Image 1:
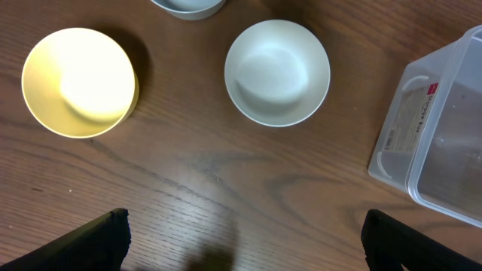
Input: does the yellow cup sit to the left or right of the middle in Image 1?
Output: Left.
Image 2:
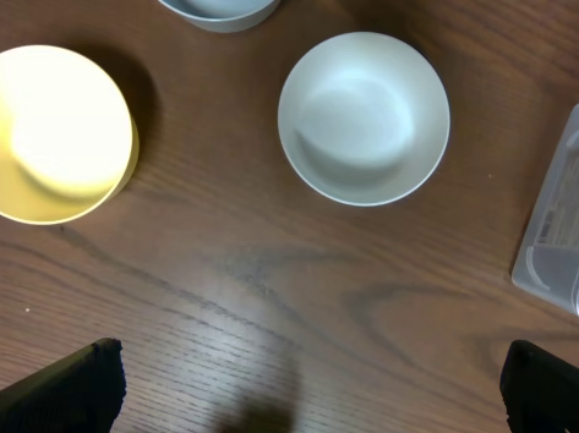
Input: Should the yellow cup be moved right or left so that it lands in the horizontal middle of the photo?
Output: Right.
